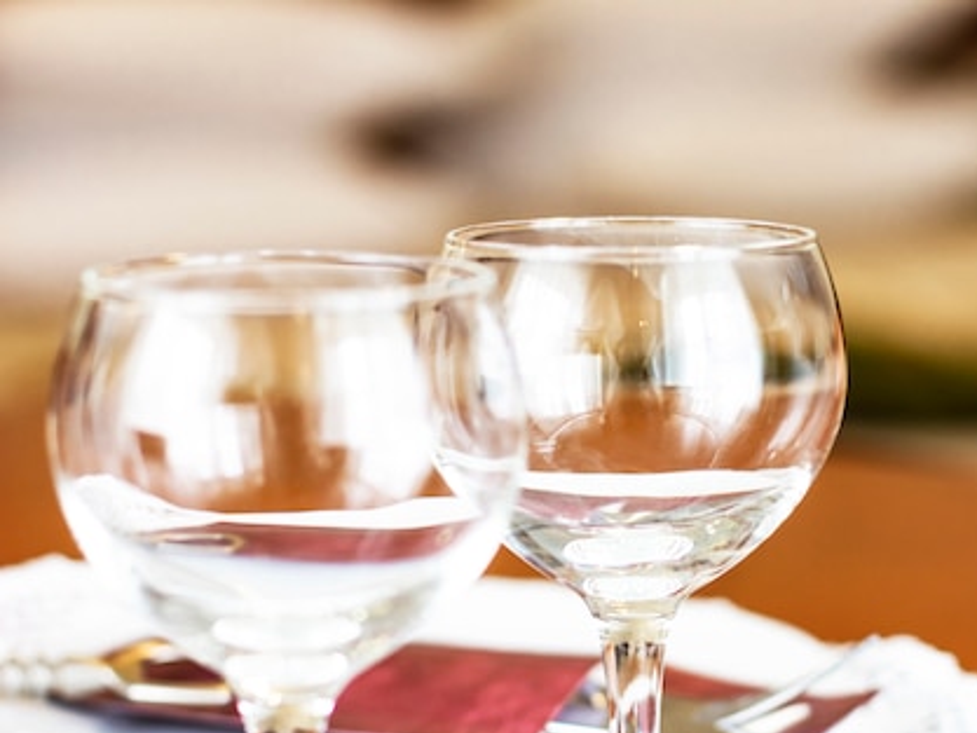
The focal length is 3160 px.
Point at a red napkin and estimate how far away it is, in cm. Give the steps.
Location: (479, 701)
Edges: (85, 701), (851, 708)
Size in pixels = √((851 − 85)² + (708 − 701)²) = 766 px
True size ≈ 16.8 cm
Distance from the camera = focal length × true size ÷ size in pixels = 3160 × 16.8 ÷ 766 = 69.3 cm
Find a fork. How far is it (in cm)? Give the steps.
Location: (692, 708)
Edges: (547, 724), (877, 642)
Size in pixels = √((877 − 547)² + (724 − 642)²) = 340 px
True size ≈ 7.6 cm
Distance from the camera = focal length × true size ÷ size in pixels = 3160 × 7.6 ÷ 340 = 70.6 cm
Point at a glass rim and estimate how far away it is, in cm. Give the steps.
Location: (282, 296)
Edges: (80, 277), (488, 277)
Size in pixels = 488 − 80 = 408 px
True size ≈ 7.1 cm
Distance from the camera = focal length × true size ÷ size in pixels = 3160 × 7.1 ÷ 408 = 55.0 cm
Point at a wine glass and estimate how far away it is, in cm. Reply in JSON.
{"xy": [287, 490], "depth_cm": 54.2}
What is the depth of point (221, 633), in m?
0.542
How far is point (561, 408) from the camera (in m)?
0.608
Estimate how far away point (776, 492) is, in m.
0.623
